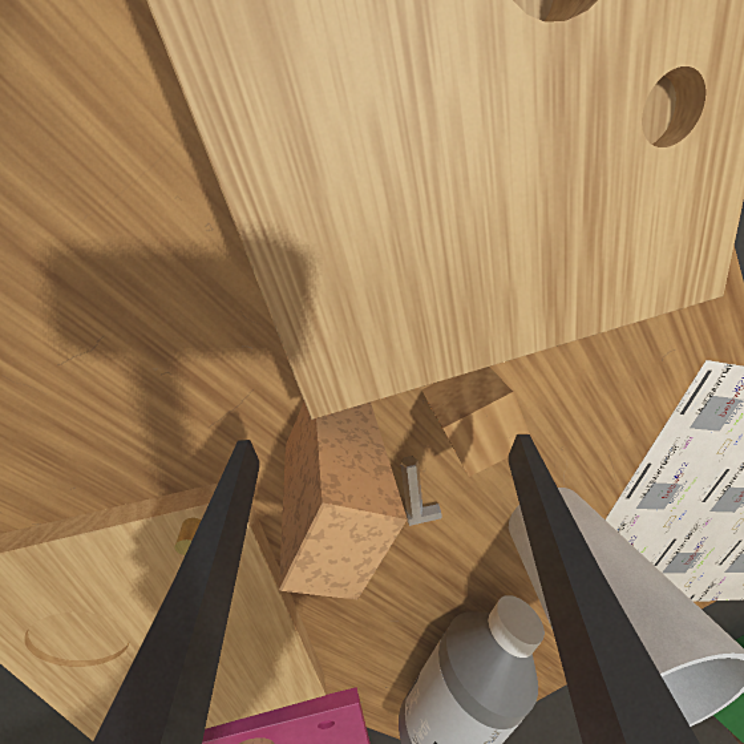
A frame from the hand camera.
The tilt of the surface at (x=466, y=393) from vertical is 0 deg.
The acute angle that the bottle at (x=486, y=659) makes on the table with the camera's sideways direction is 72 deg.
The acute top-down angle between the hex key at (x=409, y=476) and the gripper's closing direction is 84 deg.
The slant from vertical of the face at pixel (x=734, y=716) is 69 deg.
